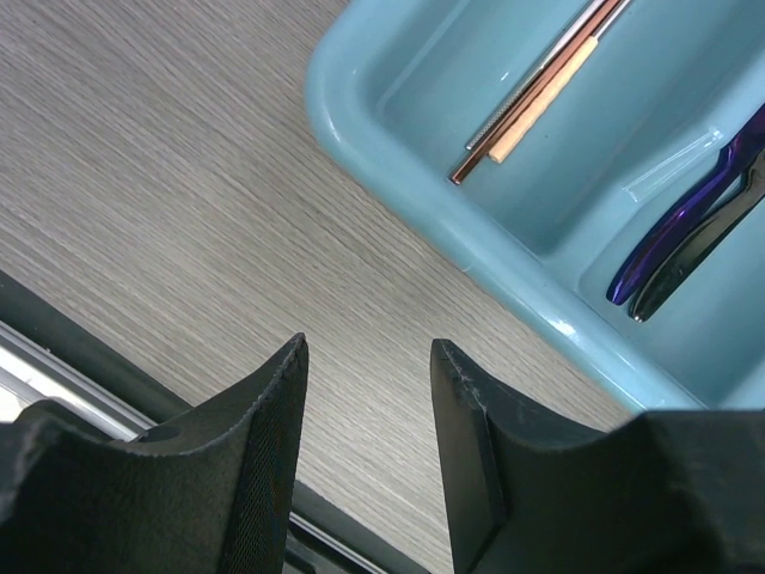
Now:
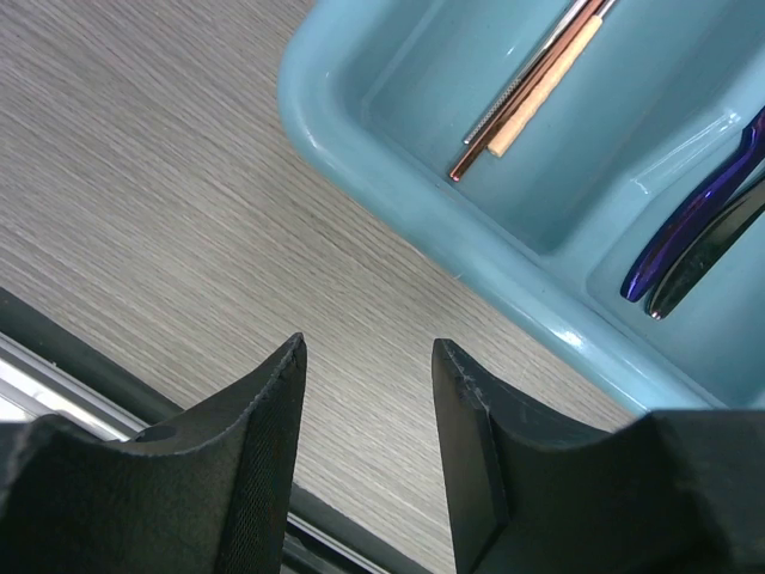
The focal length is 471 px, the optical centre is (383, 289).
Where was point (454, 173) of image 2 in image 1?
[456, 177]
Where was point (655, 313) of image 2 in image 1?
[638, 317]
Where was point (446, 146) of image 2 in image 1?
[449, 151]
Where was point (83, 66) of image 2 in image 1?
[98, 55]
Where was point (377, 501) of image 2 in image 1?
[368, 493]
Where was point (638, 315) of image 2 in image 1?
[623, 317]
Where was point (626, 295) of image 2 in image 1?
[612, 299]
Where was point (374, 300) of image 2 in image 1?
[374, 296]
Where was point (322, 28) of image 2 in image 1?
[351, 30]
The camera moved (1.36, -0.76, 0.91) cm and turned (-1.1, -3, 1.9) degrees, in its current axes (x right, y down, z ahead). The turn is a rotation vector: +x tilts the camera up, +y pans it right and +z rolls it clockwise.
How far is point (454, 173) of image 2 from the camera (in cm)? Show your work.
Same point in image 1: (456, 177)
Lens distortion: small
Without the rotation = (456, 177) rotated by (1.1, 3, -1.9) degrees = (478, 163)
Shift in x = 478 − 454 = 24 px
Pixels from centre = 478 − 383 = 95 px
Depth = (focal length × move right − pixels from centre × move ahead) ÷ shift = (471 × 1.36 − 95 × 0.91) ÷ 24 = (640.56 − 86.45) ÷ 24 = 554.11 ÷ 24 = 23.1 cm
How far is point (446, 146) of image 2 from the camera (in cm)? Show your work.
Same point in image 1: (449, 151)
Lens distortion: small
Without the rotation = (449, 151) rotated by (1.1, 3, -1.9) degrees = (470, 137)
Shift in x = 470 − 446 = 24 px
Pixels from centre = 470 − 383 = 87 px
Depth = (focal length × move right − pixels from centre × move ahead) ÷ shift = (471 × 1.36 − 87 × 0.91) ÷ 24 = (640.56 − 79.17) ÷ 24 = 561.39 ÷ 24 = 23.4 cm
